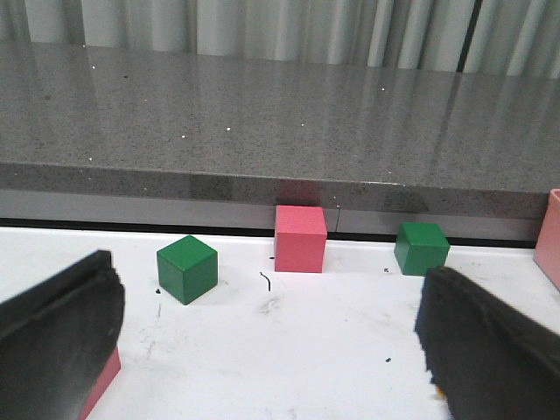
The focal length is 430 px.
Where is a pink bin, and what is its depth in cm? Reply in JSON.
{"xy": [547, 251], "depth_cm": 55.1}
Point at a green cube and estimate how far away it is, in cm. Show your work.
Location: (187, 262)
Endpoints: (161, 285), (214, 250)
Size in the image = sqrt((214 - 161)^2 + (285 - 250)^2) = 64 px
Real size: about 7.2 cm
Depth = focal length * real size / size in the image = 430 * 7.2 / 64 = 48.4 cm
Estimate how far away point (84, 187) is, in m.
0.55
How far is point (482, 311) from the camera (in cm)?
7.9
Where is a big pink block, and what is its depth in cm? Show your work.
Location: (300, 231)
Endpoints: (299, 272), (302, 206)
Size in the image = sqrt((302 - 299)^2 + (272 - 206)^2) = 66 px
Real size: about 8.2 cm
Depth = focal length * real size / size in the image = 430 * 8.2 / 66 = 53.4 cm
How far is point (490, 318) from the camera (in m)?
0.08
